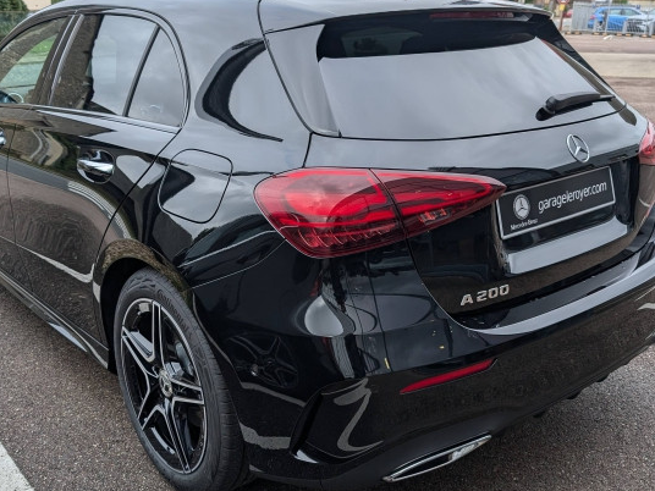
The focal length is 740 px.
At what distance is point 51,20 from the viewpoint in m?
3.46

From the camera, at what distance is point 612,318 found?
7.80 ft

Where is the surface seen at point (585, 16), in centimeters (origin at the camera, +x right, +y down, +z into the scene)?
(2256, -2007, 6569)

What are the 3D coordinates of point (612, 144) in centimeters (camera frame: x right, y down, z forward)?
(94, -33, 247)

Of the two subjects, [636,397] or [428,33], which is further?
[636,397]

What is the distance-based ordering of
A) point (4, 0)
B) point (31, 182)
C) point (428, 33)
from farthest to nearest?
1. point (4, 0)
2. point (31, 182)
3. point (428, 33)

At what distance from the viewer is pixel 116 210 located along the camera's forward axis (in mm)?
2576

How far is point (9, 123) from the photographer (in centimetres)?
344

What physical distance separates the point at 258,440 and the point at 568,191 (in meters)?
1.20

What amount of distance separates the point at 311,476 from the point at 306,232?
0.70 m

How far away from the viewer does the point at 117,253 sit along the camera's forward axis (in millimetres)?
2591

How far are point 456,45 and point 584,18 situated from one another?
70088 mm

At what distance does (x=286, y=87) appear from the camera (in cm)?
219

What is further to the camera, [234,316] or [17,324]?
[17,324]

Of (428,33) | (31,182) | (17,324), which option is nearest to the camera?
(428,33)

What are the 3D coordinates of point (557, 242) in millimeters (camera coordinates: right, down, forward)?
(695, -9, 2269)

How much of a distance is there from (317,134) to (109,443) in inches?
62.6

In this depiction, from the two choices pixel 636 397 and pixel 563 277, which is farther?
pixel 636 397

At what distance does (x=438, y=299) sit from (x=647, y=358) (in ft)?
6.74

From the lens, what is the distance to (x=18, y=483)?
2.62 metres

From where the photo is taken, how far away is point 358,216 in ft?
6.31

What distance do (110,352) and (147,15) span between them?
1.33 m

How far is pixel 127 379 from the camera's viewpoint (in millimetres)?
2770
